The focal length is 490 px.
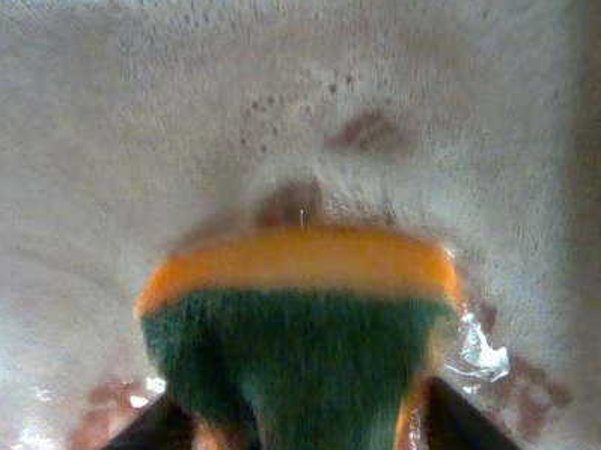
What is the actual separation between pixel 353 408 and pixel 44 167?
76 millimetres

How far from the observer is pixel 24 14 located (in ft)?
0.32

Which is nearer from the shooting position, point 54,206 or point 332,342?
point 332,342

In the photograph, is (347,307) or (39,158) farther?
(39,158)

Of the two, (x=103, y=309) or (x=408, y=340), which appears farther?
(x=103, y=309)

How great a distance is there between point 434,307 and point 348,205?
0.081 feet

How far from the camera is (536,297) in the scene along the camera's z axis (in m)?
0.09

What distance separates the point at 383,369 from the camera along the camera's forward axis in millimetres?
80

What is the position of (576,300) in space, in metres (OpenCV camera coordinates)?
(0.051, 0.014, 0.088)

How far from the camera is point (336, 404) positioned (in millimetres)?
81

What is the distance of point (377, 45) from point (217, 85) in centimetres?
3.1

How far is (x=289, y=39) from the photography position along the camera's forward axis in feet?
0.30

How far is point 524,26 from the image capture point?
0.282ft

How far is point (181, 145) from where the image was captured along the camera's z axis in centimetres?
9.6

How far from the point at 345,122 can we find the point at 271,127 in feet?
0.05

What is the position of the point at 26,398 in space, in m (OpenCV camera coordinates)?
(-0.059, 0.037, 0.106)

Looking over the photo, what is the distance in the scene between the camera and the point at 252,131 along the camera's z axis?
0.09m

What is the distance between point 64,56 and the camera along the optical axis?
9.8 centimetres

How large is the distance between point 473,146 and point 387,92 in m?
0.02

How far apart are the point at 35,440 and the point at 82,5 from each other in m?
0.09

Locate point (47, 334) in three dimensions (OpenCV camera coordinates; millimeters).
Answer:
(-53, 23, 104)
